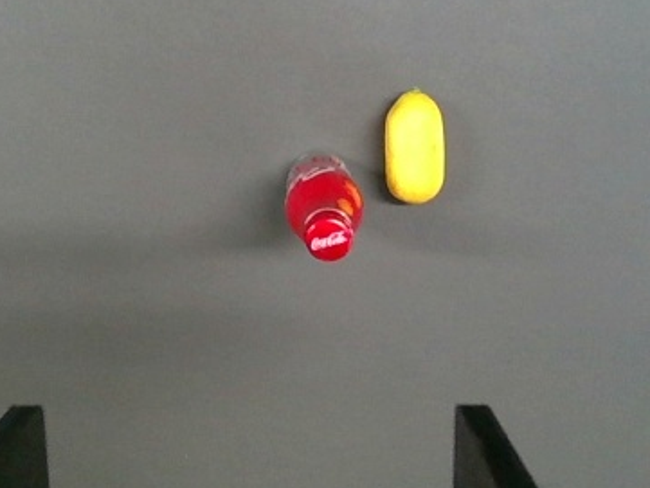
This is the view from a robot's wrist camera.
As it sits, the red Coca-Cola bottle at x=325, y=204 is 0.186 m tall.
